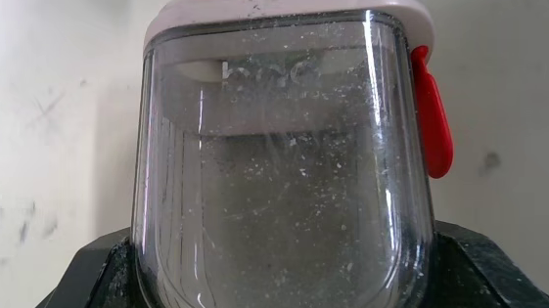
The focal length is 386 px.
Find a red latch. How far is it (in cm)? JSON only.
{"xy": [432, 124], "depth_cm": 8.9}
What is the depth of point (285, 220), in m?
0.079
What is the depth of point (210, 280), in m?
0.078
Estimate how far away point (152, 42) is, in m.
0.094
